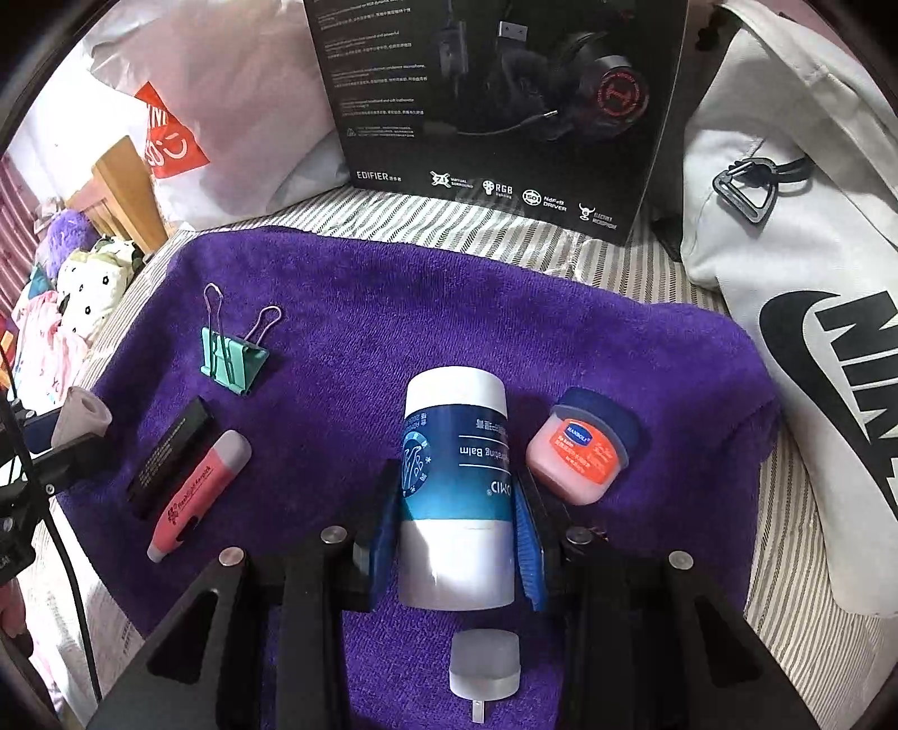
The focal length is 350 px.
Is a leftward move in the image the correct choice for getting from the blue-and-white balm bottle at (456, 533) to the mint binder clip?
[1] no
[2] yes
[2]
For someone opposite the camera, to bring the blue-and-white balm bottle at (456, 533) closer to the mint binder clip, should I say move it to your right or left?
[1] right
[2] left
[1]
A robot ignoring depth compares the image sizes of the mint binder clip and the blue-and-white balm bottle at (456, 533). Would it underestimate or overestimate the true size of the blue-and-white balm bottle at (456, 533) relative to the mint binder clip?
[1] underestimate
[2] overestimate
[2]
